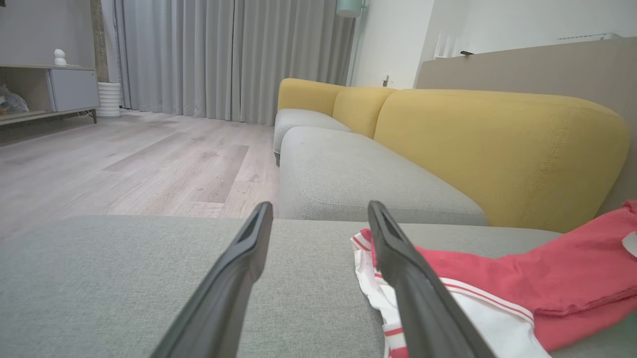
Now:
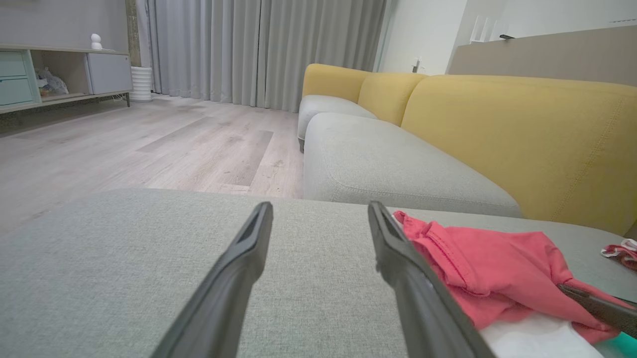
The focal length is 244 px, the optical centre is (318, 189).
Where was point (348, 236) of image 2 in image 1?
[315, 257]
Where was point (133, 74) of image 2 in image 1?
[100, 90]
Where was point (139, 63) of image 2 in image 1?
[107, 79]
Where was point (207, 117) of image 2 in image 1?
[179, 132]
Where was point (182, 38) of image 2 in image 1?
[153, 53]
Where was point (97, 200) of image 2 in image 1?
[50, 231]
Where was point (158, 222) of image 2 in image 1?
[115, 253]
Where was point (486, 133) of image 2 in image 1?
[452, 144]
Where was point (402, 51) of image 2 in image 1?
[372, 66]
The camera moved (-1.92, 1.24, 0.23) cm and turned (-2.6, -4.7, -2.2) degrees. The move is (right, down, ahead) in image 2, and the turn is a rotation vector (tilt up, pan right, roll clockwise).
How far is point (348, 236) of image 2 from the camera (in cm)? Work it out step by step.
In image 1: (315, 257)
Lens distortion: small
Corrected for the turn = (315, 257) rotated by (2.6, 4.7, 2.2) degrees = (333, 246)
Shift in x = 333 − 348 = -15 px
Pixels from centre = 333 − 318 = 15 px
Depth = (focal length × move right − pixels from centre × move ahead) / shift = (244 × (-1.92) − 15 × 0.23) / (-15) = (-468.48 − 3.45) / (-15) = -471.93 / (-15) = 31.5 cm
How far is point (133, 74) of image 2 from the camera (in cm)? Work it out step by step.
In image 1: (100, 90)
Lens distortion: too large to triangulate
Depth ≈ 243.9 cm
